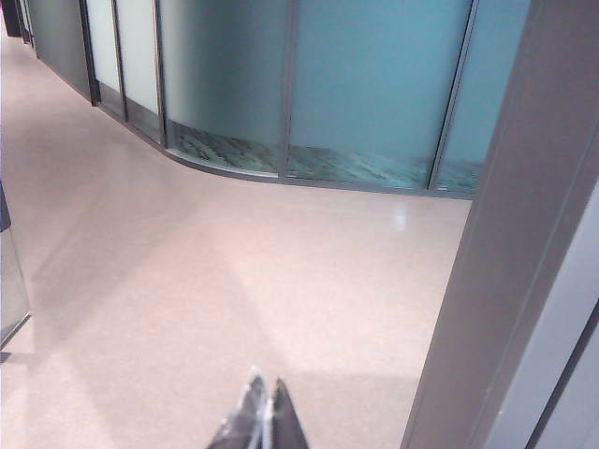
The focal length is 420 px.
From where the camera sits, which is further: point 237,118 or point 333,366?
point 237,118

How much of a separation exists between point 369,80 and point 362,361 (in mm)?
1628

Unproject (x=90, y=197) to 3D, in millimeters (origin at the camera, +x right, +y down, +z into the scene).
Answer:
(-1132, -145, 2226)

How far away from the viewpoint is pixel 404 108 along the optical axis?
247.2cm

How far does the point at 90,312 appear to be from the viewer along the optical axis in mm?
1447

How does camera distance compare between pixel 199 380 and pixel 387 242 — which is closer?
pixel 199 380

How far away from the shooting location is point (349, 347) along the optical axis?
1.418 m

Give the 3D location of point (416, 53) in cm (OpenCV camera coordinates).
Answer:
(59.4, -93.4, 231.8)

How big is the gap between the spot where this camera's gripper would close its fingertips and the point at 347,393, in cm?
124.5

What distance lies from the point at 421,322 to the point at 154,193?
157.8cm

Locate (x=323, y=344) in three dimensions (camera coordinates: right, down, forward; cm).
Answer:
(5.3, 39.7, 141.6)

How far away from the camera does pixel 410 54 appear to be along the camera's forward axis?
7.616 feet

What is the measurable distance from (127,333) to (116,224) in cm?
79.1

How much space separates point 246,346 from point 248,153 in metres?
1.540

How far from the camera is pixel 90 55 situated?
3438 millimetres

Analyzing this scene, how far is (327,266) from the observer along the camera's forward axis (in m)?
1.850

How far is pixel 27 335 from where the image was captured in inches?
52.30

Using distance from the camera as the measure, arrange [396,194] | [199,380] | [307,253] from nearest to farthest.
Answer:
[199,380]
[307,253]
[396,194]

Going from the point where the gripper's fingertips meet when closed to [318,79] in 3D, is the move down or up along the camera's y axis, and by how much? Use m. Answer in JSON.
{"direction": "up", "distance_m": 0.858}

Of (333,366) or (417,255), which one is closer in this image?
(333,366)

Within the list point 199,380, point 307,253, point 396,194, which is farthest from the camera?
point 396,194

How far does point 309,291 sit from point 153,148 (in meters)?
1.912

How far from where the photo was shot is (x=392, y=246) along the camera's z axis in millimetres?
2063

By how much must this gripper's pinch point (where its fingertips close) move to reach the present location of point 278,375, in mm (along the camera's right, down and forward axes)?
(-78, 414, 1185)

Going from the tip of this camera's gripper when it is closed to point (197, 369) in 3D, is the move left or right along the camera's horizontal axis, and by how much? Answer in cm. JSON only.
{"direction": "left", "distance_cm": 32.0}

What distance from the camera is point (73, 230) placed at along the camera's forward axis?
191.7 centimetres

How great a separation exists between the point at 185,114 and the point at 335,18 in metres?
1.066
